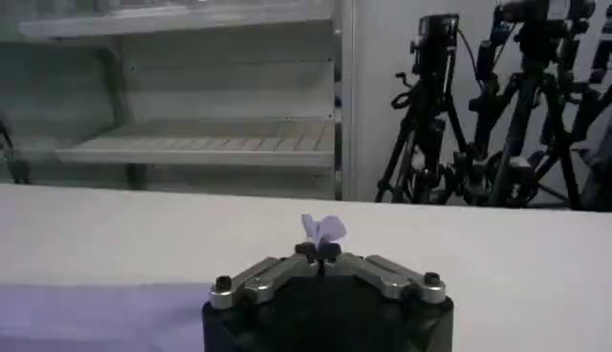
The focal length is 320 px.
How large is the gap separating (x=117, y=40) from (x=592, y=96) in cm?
162.5

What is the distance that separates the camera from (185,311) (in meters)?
0.295

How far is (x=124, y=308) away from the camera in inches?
11.91

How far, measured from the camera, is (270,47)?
1.122 meters

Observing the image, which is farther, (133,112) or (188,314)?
(133,112)

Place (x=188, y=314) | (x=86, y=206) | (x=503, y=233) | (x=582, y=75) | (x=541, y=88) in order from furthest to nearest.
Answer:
1. (x=582, y=75)
2. (x=541, y=88)
3. (x=86, y=206)
4. (x=503, y=233)
5. (x=188, y=314)

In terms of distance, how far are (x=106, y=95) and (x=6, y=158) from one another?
42.4 centimetres

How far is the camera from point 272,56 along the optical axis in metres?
1.132

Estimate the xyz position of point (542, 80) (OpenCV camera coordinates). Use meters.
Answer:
(0.620, -0.269, 0.834)

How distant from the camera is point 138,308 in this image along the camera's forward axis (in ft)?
0.989

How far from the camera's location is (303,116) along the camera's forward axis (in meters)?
1.198

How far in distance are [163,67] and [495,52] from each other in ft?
3.690

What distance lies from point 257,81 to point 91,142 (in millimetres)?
619

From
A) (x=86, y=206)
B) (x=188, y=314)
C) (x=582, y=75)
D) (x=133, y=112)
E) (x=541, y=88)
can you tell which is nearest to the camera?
(x=188, y=314)

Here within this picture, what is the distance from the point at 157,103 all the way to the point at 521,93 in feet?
4.174

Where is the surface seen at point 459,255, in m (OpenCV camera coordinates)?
(0.167, 0.082, 0.352)

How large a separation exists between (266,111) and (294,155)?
42.4 centimetres

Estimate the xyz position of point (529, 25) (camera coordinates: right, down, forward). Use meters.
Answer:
(0.556, -0.396, 0.793)

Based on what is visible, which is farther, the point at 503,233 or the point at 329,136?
the point at 329,136

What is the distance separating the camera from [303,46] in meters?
1.099

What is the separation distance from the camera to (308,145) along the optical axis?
0.934 m

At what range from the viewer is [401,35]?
116.0 centimetres
